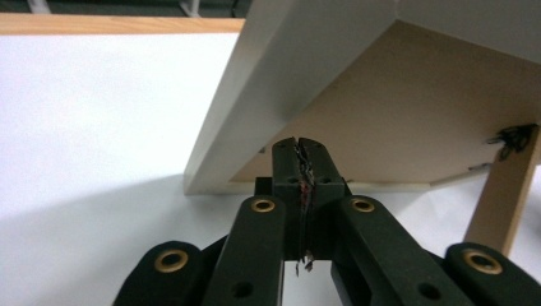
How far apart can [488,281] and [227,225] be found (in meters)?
0.163

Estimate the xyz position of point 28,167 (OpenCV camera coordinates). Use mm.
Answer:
(-156, 9, 177)

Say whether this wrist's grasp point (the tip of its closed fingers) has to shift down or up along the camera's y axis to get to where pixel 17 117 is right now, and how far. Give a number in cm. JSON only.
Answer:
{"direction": "up", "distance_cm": 3.3}

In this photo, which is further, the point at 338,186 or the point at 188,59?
the point at 188,59

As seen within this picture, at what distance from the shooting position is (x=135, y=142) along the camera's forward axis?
217 millimetres

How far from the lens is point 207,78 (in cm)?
30.1

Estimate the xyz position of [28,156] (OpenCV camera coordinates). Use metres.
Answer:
(-0.161, 0.002, 0.182)

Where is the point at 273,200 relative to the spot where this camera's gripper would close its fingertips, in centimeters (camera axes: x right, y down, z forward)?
(-0.9, 0.6, -3.8)

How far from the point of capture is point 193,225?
0.188 metres

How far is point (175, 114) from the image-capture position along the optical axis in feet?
0.823

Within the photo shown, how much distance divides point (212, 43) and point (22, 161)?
24.3 centimetres

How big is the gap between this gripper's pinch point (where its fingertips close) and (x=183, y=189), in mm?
118

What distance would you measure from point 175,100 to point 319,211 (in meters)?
0.221

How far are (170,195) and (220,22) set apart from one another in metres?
0.344

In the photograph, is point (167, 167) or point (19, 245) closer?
point (19, 245)

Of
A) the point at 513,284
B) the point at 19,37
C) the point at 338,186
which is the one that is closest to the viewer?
the point at 513,284

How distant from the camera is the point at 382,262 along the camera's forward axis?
0.179 ft

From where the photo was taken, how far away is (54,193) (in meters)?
0.172

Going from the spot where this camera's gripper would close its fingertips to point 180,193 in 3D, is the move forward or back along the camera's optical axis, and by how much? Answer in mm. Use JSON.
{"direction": "forward", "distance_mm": 87}

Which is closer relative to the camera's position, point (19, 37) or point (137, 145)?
point (137, 145)

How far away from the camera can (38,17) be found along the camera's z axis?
0.304 m

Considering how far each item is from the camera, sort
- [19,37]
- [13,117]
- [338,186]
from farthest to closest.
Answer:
[19,37] → [13,117] → [338,186]

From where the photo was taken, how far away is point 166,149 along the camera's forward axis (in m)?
0.222

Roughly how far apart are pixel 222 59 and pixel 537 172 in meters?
0.483

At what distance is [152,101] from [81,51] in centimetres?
9.2

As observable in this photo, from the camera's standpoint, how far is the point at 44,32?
0.283 metres

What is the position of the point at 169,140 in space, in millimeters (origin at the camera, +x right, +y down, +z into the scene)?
(-84, -10, 228)
